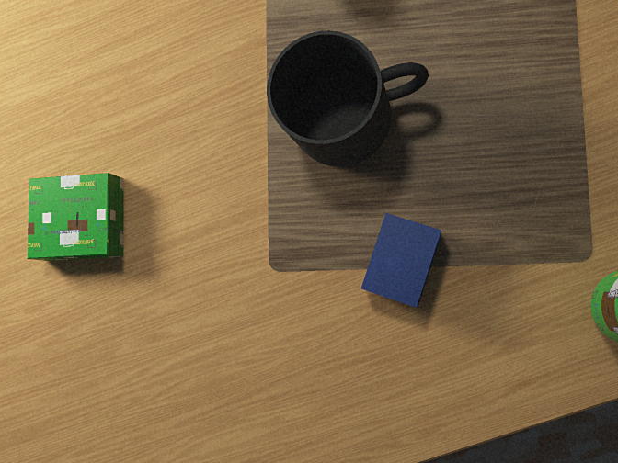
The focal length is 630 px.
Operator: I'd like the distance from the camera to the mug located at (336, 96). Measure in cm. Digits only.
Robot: 56.2
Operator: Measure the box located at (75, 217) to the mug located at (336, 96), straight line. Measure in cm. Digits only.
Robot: 25.7
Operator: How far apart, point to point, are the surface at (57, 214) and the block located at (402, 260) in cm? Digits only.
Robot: 31.4
